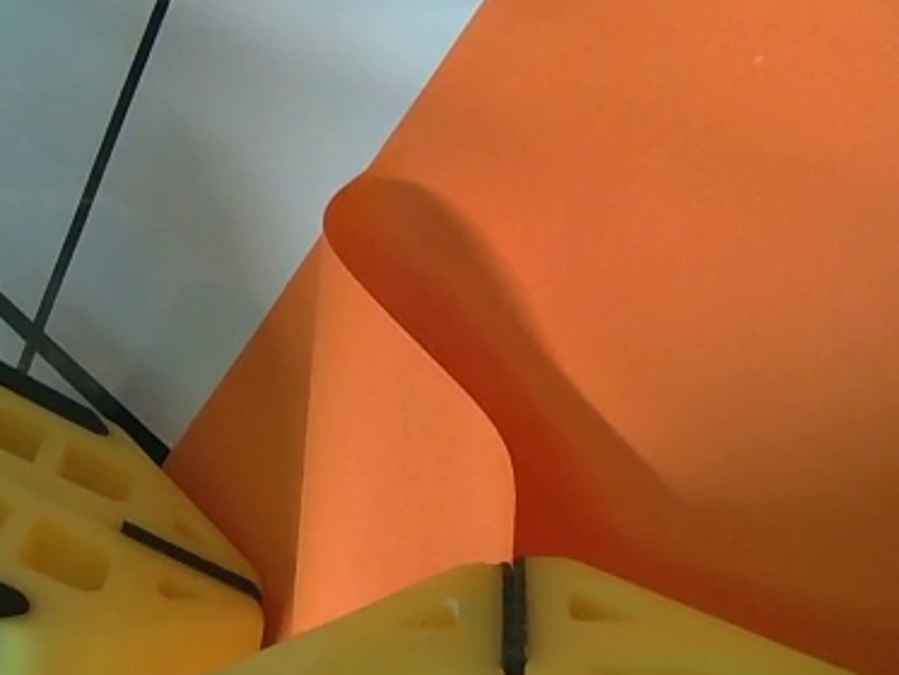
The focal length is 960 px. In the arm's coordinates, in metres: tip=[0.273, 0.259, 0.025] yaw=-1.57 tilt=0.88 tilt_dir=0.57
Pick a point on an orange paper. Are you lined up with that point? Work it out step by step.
Orange paper: pixel (798, 271)
Spot straight below the gripper: (592, 599)
Error right in the picture ≈ 0.026 m
Error up in the picture ≈ 0.034 m
Picture right, in the arm's axes = (cos(yaw), sin(yaw)) = (cos(-1.57), sin(-1.57)) = (0.001, -1.000)
Picture up, in the arm's axes = (-sin(yaw), cos(yaw)) = (1.000, 0.001)
Move = error right × picture right + error up × picture up = 0.026 × (0.001, -1.000) + 0.034 × (1.000, 0.001) = (0.034, -0.026) m
Target = tip + move = (0.273, 0.259) + (0.034, -0.026) = (0.307, 0.233) m
Length of the move = √(0.034² + (-0.026)²) = 0.043 m
Lined up (within 0.02 m)? 0.043 ≥ 0.02, so no
